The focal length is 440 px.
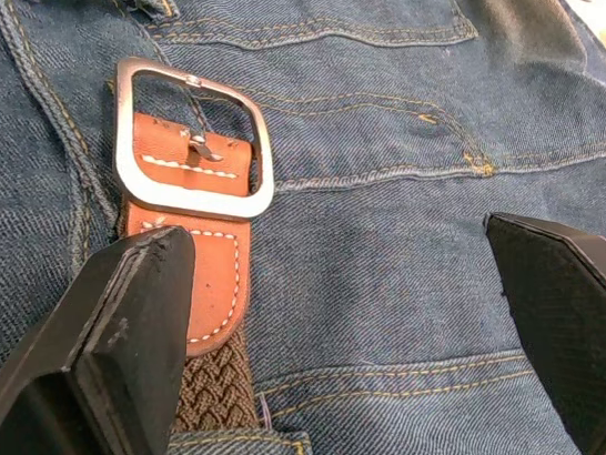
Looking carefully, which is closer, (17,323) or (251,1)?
(17,323)

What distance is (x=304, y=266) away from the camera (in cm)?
13.0

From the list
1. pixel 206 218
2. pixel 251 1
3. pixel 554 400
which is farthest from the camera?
pixel 251 1

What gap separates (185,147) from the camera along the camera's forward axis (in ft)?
0.382

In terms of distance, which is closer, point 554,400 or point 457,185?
point 554,400

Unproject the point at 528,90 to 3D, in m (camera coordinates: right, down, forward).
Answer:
(0.117, -0.071, 0.227)

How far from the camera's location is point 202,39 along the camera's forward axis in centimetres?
14.7

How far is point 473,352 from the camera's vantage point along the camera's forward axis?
0.140 meters

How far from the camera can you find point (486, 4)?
256 mm

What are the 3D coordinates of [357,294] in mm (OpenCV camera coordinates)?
(16, 20, 131)

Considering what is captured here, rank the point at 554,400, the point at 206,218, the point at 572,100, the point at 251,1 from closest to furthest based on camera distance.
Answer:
the point at 554,400 → the point at 206,218 → the point at 251,1 → the point at 572,100

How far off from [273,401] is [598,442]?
0.224 ft

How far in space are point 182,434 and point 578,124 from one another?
0.751 feet

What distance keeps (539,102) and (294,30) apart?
0.134m

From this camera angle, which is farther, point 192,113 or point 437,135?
point 437,135

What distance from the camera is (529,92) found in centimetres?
22.6

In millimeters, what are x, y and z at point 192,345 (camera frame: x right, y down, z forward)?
(-25, 27, 99)

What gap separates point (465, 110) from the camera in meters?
0.202

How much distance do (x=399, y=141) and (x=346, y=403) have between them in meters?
0.098

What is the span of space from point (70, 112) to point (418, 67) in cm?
15.2

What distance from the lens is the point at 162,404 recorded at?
73 mm

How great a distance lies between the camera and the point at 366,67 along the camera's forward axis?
18.1cm
